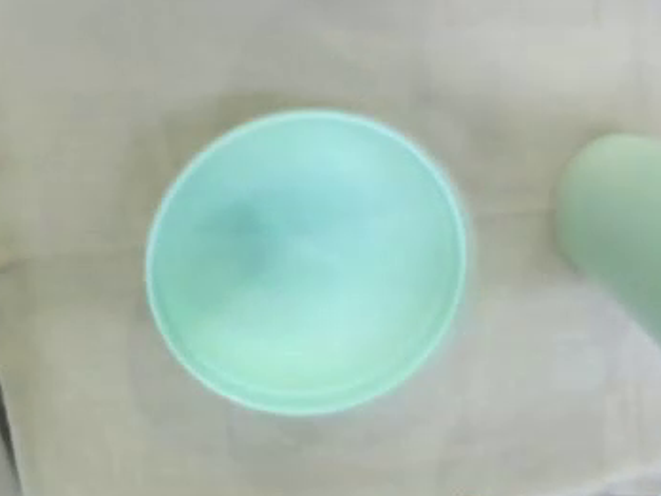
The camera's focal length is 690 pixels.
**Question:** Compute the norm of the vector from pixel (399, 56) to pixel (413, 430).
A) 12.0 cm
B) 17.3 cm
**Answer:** B

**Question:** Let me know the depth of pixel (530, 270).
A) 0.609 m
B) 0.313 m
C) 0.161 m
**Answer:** B

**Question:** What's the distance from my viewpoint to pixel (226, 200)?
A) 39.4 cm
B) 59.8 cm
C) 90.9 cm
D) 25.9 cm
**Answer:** D

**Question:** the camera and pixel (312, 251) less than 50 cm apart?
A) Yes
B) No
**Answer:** A

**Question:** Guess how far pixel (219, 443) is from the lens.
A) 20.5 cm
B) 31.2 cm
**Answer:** B

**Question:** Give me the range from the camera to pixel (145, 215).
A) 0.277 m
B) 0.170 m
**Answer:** A

